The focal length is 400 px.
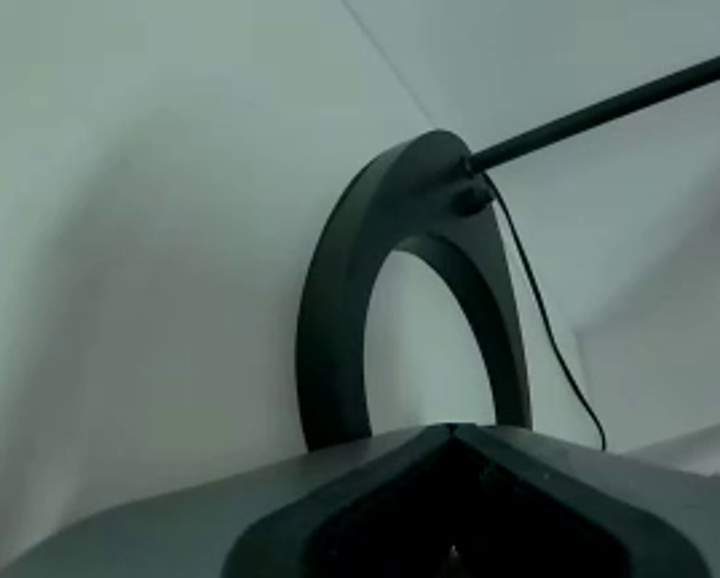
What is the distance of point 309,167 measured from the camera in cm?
13.1

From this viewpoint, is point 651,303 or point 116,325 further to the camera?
point 651,303

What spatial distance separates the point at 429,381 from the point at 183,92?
0.12 m

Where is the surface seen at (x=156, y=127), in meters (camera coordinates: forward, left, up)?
(0.090, 0.050, 0.037)

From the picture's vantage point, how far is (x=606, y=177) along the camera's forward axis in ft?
0.80

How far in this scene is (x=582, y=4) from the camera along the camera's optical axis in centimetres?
15.8

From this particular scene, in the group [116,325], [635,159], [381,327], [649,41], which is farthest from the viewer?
[635,159]

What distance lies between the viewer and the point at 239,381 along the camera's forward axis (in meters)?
0.09

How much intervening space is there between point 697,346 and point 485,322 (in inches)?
12.17

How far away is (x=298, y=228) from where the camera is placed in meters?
0.12

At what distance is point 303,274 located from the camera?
0.383 ft

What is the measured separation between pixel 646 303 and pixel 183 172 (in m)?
0.43

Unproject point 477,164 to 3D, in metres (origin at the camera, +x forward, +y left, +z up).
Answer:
(0.185, -0.057, 0.061)

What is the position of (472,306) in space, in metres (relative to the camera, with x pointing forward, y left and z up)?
(0.185, -0.052, -0.009)

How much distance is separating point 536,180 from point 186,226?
0.24 metres

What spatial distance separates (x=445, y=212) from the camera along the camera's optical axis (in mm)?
161

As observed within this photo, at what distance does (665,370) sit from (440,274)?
12.78 inches

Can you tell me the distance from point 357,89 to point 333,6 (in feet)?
0.17

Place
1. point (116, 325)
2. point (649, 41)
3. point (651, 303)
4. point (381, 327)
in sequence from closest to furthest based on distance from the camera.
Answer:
point (116, 325), point (381, 327), point (649, 41), point (651, 303)

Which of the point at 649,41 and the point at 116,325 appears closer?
the point at 116,325

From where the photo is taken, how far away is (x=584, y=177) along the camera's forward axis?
0.25m

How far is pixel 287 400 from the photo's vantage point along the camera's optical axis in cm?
10.1

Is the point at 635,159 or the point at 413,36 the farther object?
the point at 635,159
